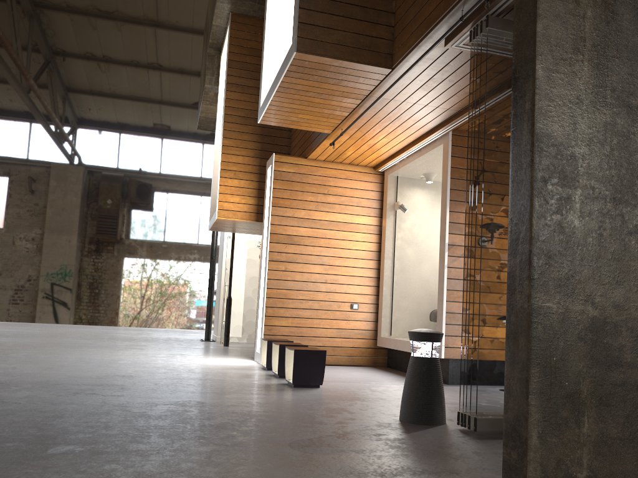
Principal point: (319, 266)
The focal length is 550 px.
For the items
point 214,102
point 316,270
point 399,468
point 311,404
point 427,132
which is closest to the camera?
point 399,468

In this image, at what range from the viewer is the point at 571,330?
2.05 meters

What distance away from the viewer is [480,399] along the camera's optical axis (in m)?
3.78

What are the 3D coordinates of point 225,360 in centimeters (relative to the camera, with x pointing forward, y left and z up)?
(811, 137, -139)

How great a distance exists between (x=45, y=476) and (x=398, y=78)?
14.1 ft

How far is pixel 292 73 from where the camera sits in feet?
17.5

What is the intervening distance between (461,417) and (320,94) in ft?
11.8

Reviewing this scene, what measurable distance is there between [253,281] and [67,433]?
9.23 m

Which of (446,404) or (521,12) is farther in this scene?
(446,404)

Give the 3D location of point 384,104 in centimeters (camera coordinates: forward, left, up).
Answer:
(598, -71, 176)

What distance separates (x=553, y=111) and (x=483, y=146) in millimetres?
1956

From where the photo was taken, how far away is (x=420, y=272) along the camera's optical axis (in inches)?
332

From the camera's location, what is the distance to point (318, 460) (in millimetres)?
2913

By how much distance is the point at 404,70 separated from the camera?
5.12 metres

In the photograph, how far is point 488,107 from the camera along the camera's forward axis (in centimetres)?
396

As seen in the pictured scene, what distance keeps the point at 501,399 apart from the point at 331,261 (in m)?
4.68

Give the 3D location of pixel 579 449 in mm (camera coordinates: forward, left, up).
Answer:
(2029, -959, -672)

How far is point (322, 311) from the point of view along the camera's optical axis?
26.8 ft

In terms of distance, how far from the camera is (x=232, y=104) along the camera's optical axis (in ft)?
30.2

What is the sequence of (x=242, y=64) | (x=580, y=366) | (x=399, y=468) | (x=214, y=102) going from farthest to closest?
(x=214, y=102)
(x=242, y=64)
(x=399, y=468)
(x=580, y=366)

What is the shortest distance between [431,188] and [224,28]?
4.76 m

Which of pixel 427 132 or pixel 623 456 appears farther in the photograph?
pixel 427 132

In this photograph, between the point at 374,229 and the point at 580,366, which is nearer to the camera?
the point at 580,366
